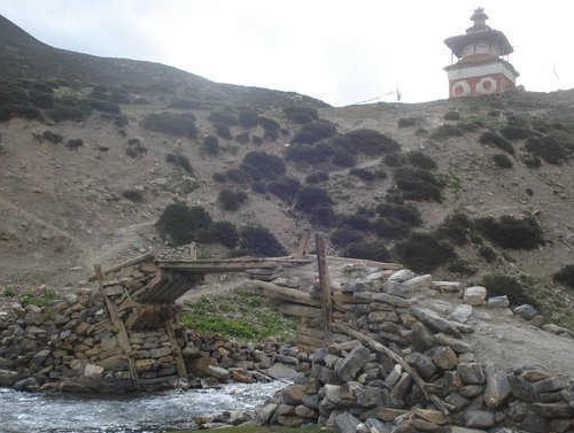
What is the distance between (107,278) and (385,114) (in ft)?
137

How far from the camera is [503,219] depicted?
3642 centimetres

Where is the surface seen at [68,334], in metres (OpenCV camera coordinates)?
(-6.10, 3.30, 18.41)

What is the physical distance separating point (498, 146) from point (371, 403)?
133 feet

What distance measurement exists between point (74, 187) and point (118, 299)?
1814 cm

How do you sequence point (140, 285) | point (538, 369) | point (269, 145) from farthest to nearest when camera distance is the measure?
point (269, 145)
point (140, 285)
point (538, 369)

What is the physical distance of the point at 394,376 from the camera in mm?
9516

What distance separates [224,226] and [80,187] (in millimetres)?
7954

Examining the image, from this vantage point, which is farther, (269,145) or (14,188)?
(269,145)

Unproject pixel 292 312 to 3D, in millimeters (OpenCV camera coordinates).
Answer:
(102, 1908, 12988)

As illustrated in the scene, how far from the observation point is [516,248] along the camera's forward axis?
34471mm

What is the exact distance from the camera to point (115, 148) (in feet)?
130

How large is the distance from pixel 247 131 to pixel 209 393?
31709 millimetres

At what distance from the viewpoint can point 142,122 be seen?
43.1 m

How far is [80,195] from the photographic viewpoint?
34.3m

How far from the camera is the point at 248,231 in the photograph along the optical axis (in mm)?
34277

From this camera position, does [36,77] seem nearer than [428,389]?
No

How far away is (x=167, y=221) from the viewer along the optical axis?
110 ft

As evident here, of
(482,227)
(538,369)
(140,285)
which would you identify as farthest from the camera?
(482,227)

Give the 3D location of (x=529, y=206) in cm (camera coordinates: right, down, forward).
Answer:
(1459, -62, 3940)

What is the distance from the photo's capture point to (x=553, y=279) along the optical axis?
103ft

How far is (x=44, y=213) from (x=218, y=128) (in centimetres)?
1644

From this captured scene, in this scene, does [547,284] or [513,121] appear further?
[513,121]
